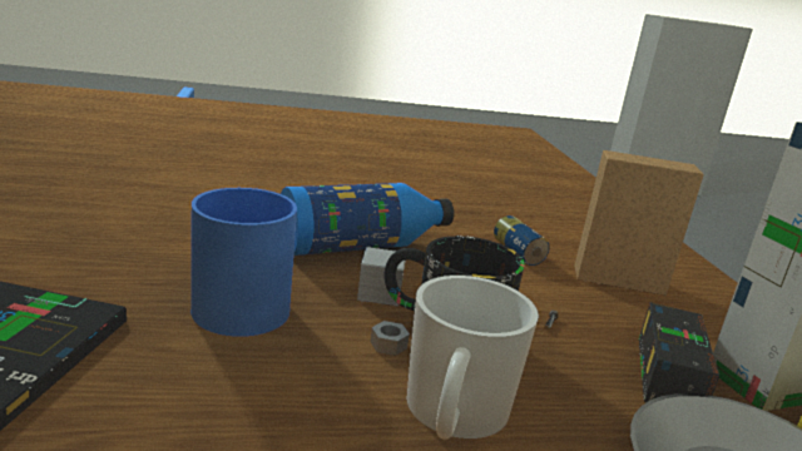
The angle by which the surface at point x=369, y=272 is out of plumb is 1°.
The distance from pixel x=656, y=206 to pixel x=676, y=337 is 17.0 centimetres.
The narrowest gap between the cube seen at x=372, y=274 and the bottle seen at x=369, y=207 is 4.2 centimetres.
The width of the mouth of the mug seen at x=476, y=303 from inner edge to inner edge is 7.2 centimetres.
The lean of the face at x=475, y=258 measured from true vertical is 1°.
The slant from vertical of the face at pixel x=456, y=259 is 1°.
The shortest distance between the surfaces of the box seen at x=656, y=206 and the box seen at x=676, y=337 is 10.5 centimetres.
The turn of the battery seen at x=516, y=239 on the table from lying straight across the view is 67°.
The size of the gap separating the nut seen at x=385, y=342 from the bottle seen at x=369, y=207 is 13.2 centimetres.
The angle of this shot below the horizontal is 22°.
